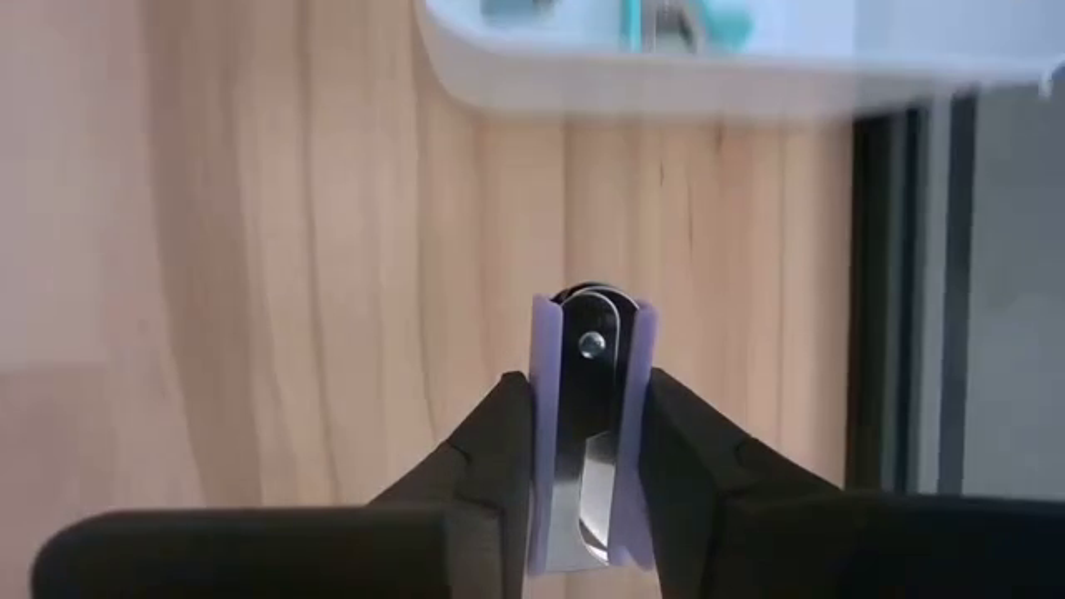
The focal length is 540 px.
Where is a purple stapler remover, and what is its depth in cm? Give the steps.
Position in the image: (593, 326)
Opposite edges: (590, 567), (594, 282)
Span in pixels = sqrt((594 - 590)^2 + (567 - 282)^2) = 285 px
Actual span: about 5.3 cm
Depth = focal length * actual span / span in pixels = 540 * 5.3 / 285 = 10.0 cm
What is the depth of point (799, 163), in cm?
23.0
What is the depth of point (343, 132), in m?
0.19
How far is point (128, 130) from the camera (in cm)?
18.0
